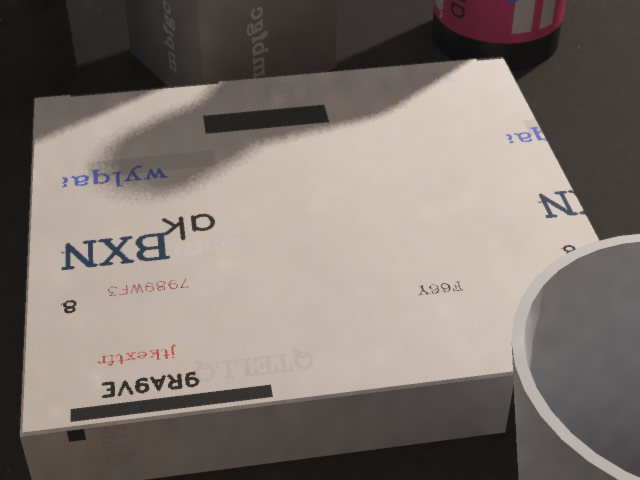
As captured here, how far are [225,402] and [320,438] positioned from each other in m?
0.034

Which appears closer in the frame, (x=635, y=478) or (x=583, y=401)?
(x=635, y=478)

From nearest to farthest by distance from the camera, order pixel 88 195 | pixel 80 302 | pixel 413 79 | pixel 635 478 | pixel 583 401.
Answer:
1. pixel 635 478
2. pixel 583 401
3. pixel 80 302
4. pixel 88 195
5. pixel 413 79

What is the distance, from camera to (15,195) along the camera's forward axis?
0.450 meters

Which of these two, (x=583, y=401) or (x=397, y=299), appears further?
(x=397, y=299)

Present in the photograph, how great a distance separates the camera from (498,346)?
0.350 m

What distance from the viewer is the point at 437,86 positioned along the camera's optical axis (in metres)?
0.457

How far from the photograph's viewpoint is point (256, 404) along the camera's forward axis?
1.091 ft

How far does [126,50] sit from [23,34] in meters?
0.064

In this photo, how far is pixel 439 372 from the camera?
0.342 m

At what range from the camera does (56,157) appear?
1.382 ft

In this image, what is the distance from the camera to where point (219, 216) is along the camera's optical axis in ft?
1.299

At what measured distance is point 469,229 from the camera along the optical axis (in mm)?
391

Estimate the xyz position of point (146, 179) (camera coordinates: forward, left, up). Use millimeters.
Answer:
(411, 64, 22)

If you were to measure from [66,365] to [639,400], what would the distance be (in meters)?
0.172

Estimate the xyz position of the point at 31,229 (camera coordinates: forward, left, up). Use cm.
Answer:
(39.0, 10.0, 0.4)

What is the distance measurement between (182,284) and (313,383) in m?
0.061

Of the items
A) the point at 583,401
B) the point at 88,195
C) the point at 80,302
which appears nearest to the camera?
the point at 583,401

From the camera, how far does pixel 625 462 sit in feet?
1.121

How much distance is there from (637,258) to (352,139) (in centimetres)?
15.4

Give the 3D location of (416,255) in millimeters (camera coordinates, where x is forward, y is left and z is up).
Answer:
(381, -33, -5)

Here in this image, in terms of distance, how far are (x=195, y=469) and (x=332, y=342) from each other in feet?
0.189
